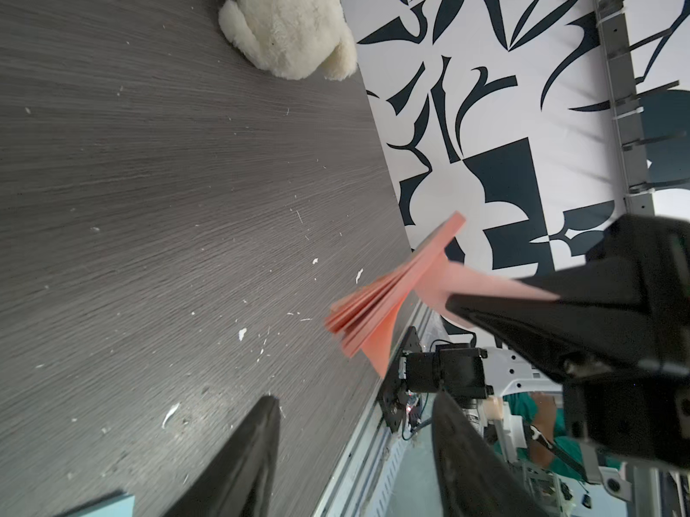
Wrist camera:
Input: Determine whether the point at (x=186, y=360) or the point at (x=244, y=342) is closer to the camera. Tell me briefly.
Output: Looks like the point at (x=186, y=360).
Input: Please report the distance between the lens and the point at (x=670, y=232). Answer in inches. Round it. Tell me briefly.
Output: Roughly 5 inches from the viewpoint.
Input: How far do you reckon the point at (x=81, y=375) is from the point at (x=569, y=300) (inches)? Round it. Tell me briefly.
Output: Straight line: 10 inches.
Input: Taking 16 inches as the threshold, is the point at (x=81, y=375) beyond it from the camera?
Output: no
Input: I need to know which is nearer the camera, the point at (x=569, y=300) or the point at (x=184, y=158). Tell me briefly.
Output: The point at (x=569, y=300), it seems.
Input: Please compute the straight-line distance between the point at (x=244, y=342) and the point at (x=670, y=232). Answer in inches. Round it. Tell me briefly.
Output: Estimated: 11 inches.
